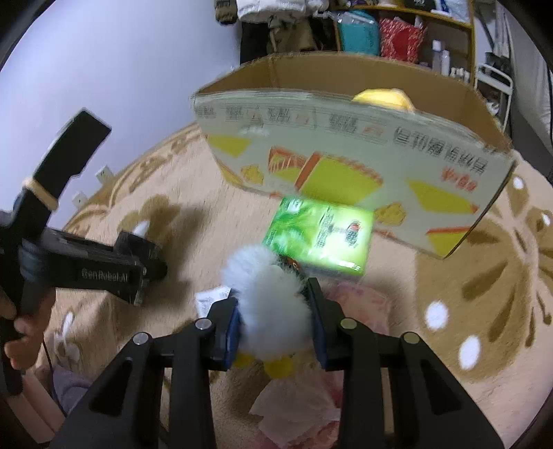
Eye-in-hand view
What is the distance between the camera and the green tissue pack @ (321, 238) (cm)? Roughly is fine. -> It's 14 centimetres away.
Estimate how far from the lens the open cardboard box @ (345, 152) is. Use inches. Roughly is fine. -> The camera is 5 inches from the open cardboard box @ (345, 152).
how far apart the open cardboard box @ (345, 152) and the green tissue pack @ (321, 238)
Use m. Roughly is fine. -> Around 0.06 metres, point to point.
